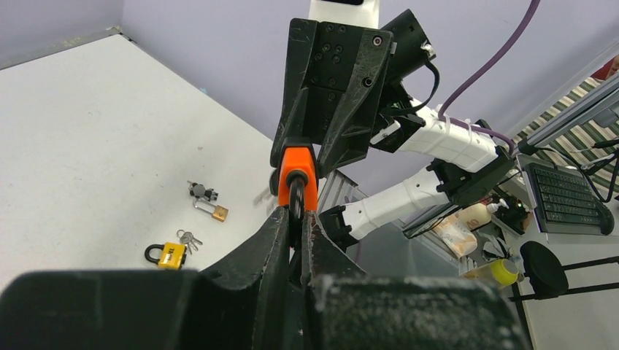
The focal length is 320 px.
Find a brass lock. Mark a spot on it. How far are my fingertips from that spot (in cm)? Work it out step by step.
Where the fingertips would meet: pixel (296, 214), depth: about 14.9 cm
Brass lock: pixel (220, 211), depth: about 66.7 cm
Ahead = object depth - fingertip depth = 66.7 - 14.9 = 51.8 cm
Right of the fingertips: about -18.0 cm
Down from the fingertips: about 5.3 cm
Distance = sqrt(ahead^2 + right^2 + down^2) = sqrt(51.8^2 + (-18.0)^2 + 5.3^2) = 55.1 cm
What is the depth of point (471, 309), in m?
0.031
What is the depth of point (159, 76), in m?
0.834
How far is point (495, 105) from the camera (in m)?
0.767
